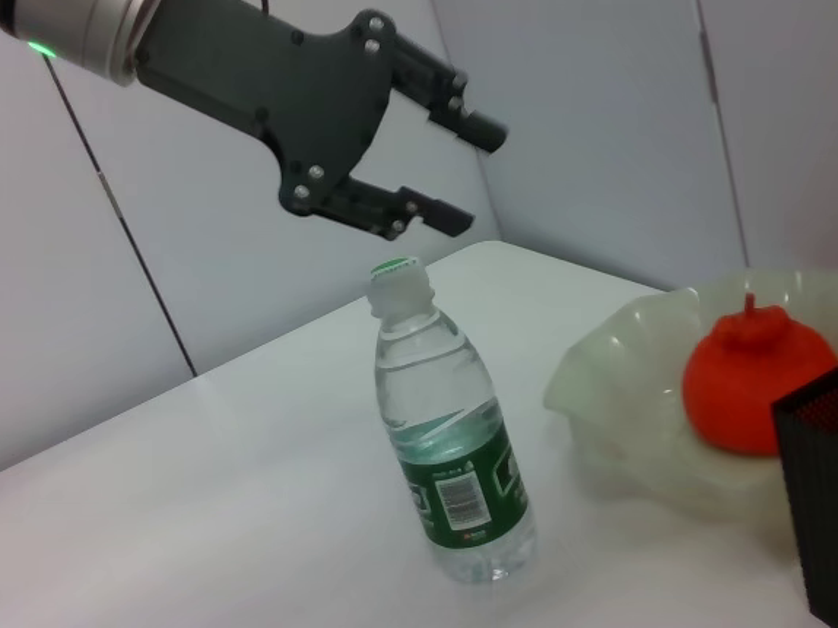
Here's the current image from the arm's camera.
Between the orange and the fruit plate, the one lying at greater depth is the fruit plate.
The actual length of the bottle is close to 18 cm.
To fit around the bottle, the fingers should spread 6 cm.
